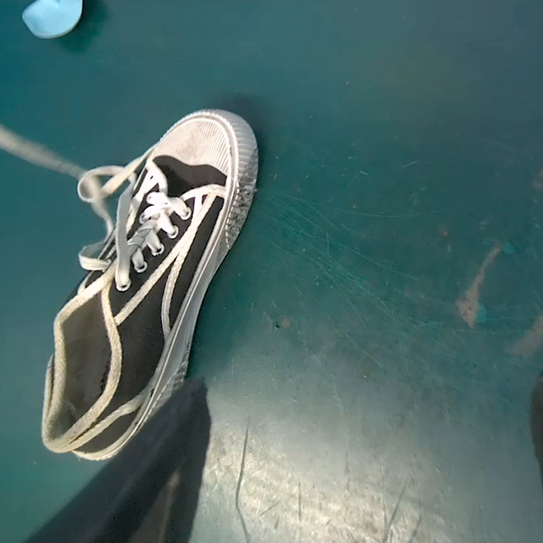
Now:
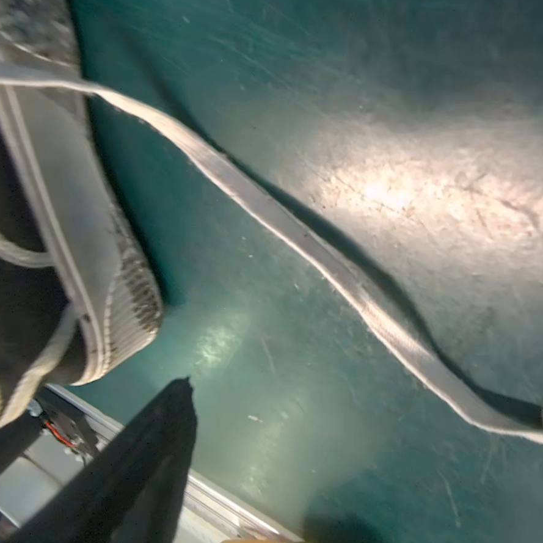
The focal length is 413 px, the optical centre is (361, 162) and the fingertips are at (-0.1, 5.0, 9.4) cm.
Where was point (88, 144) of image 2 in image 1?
[207, 285]
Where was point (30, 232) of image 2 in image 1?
[175, 318]
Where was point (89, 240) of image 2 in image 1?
[180, 342]
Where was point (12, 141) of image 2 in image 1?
[198, 270]
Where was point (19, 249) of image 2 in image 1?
[168, 324]
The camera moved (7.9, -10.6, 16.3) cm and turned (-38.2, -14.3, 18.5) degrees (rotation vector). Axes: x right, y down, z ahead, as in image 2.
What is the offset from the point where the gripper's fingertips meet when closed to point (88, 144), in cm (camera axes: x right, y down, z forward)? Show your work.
Match in image 1: (207, 285)
Lens distortion: small
With the camera's turn undone = (207, 285) rotated by (38.2, 14.3, -18.5) degrees = (317, 28)
Shift in x = 317 - 88 = 229 px
Pixels from centre = 317 - 361 = -44 px
Depth = (focal length * move right - pixels from centre * move ahead) / shift = (413 * 7.9 - (-44) * 16.3) / 229 = (3262.7 - (-717.2)) / 229 = 3979.9 / 229 = 17.4 cm
Right of the camera = (x - centre x) * depth / focal length = (88 - 361) * 17.4 / 413 = -11.5 cm
Down from the camera = (y - centre y) * depth / focal length = (144 - 162) * 17.4 / 413 = -0.8 cm
From the fingertips = (right, down, depth) - fingertips = (-11.5, -0.8, 17.4) - (-0.1, 5.0, 9.4) = (-11.4, -5.8, 8.0) cm
Between the fingers? no
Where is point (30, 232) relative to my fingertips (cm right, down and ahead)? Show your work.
Match in image 1: (175, 318)
Lens distortion: small
With the camera's turn undone = (175, 318) rotated by (38.2, 14.3, -18.5) degrees = (305, 64)
Shift in x = 305 - 30 = 275 px
Pixels from centre = 305 - 361 = -56 px
Depth = (focal length * move right - pixels from centre * move ahead) / shift = (413 * 7.9 - (-56) * 16.3) / 275 = (3262.7 - (-912.8)) / 275 = 4175.5 / 275 = 15.2 cm
Right of the camera: about -12.2 cm
Down from the camera: about 2.4 cm
From the fingertips = (right, down, depth) - fingertips = (-12.2, 2.4, 15.2) - (-0.1, 5.0, 9.4) = (-12.1, -2.6, 5.8) cm
Between the fingers? no
